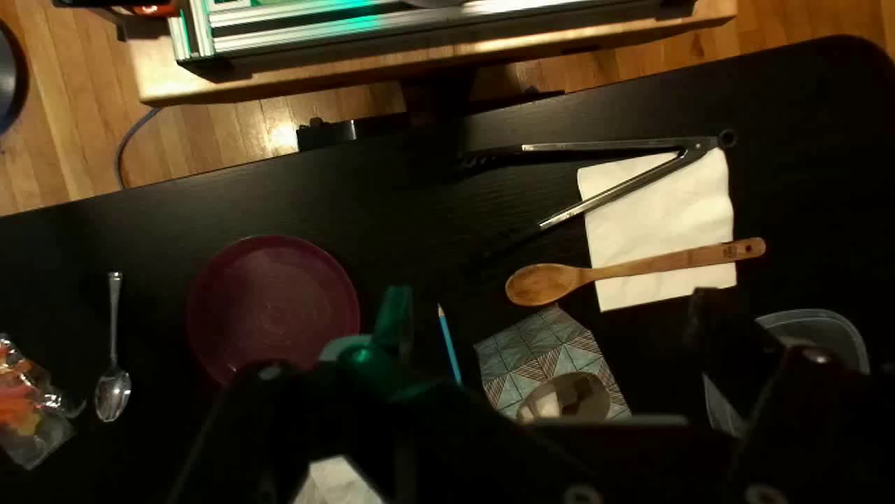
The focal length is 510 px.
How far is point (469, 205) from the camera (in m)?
0.581
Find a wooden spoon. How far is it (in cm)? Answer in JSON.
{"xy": [628, 269], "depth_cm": 58.8}
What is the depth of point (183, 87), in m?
0.551
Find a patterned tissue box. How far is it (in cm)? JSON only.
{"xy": [549, 357], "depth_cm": 52.1}
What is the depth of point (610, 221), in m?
0.585
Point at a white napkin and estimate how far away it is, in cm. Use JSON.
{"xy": [671, 216], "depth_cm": 58.5}
